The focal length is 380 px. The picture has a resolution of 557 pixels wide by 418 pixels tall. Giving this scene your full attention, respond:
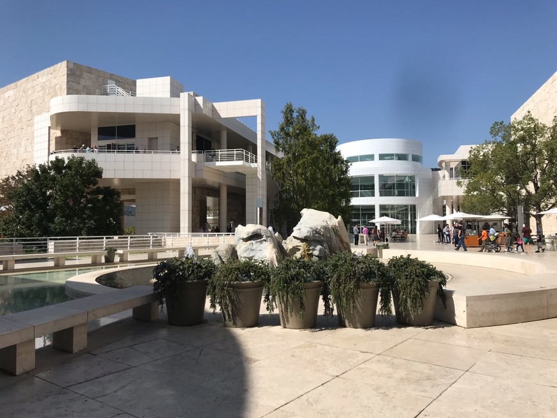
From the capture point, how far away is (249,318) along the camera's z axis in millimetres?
6301

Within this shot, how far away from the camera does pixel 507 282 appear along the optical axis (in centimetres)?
735

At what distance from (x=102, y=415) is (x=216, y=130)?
39058 millimetres

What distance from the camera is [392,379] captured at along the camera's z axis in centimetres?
409

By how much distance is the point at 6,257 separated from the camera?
48.7ft

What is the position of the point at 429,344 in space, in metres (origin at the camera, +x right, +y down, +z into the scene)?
(2.09, 1.88, 5.30)

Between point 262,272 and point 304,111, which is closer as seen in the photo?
point 262,272

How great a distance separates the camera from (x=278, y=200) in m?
40.5

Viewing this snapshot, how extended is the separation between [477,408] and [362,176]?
5678 centimetres

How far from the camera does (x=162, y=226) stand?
122 feet

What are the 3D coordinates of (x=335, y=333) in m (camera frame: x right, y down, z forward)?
(0.88, 1.94, 5.96)

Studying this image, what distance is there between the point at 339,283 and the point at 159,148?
34179mm

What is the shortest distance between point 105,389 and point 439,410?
330 centimetres

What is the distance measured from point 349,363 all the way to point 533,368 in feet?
6.80

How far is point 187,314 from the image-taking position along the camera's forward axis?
6.45 meters

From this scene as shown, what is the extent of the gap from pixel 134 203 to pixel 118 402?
55517 mm

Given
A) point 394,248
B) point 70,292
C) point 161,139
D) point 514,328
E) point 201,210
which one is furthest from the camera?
point 201,210

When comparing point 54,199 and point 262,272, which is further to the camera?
point 54,199

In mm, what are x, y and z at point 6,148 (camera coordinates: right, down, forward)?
(-34808, -7771, 48875)

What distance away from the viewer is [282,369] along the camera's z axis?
447cm

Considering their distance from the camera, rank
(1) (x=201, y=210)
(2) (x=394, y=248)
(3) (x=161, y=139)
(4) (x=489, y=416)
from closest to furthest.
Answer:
(4) (x=489, y=416) < (2) (x=394, y=248) < (3) (x=161, y=139) < (1) (x=201, y=210)

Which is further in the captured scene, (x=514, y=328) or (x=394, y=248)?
(x=394, y=248)

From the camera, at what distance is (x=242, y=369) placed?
4.50m
